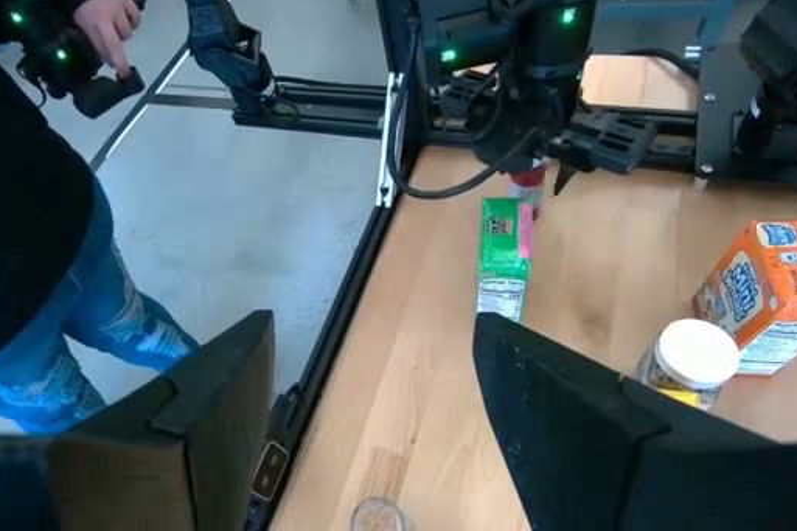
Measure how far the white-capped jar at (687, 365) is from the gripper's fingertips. 315 millimetres.
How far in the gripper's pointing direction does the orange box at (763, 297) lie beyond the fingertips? 212 millimetres.
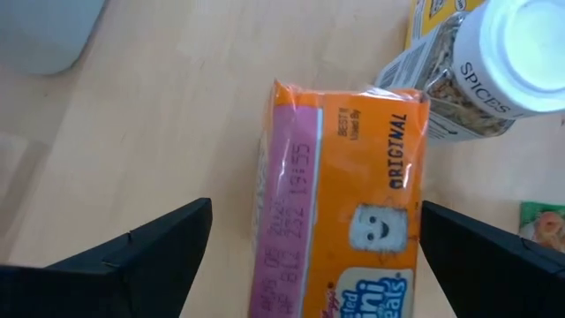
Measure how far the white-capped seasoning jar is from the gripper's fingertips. 75 millimetres.
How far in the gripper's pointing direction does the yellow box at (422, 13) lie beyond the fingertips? 103 millimetres.
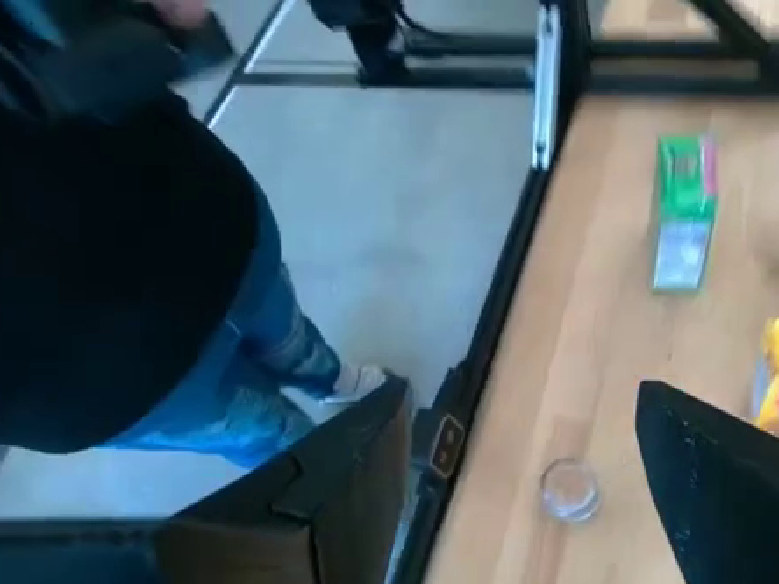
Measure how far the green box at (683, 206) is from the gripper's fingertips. 338 millimetres.
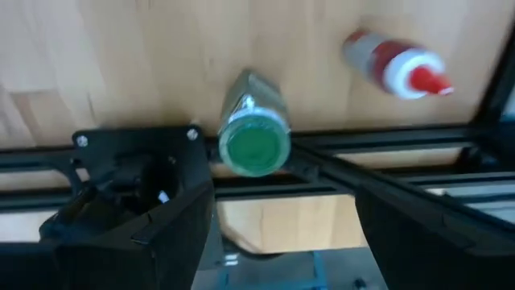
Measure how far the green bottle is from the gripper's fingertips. 62 millimetres.
